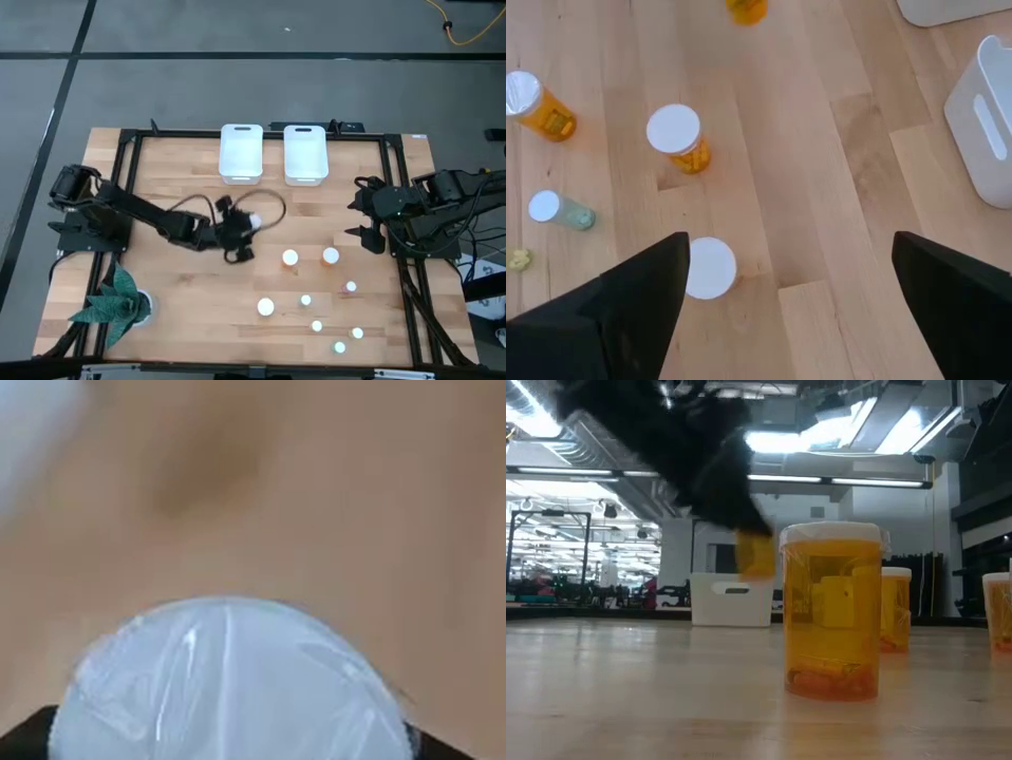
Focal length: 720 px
Operator: Between the point at (266, 730) and the point at (427, 648), which is at greater depth?
Robot: The point at (427, 648).
Operator: Estimate depth: the point at (436, 385). Roughly is fine. Write numbers in words.
Robot: Thirty-four centimetres.
Operator: I need the actual distance from the point at (91, 418) to the point at (427, 648), not the on-screen one. Roughly is fine. Write numbers in words.
Robot: Twenty centimetres.
Operator: Is the point at (160, 456) more than 60 centimetres from where the picture was taken? Yes or no?
Robot: No.
Operator: please estimate depth for the point at (182, 509)
Roughly is fine. Write numbers in words.
Robot: Thirty-one centimetres.
Operator: I need to know: is the point at (91, 418) nearer the camera than the point at (370, 568) is? Yes or no?
Robot: No.
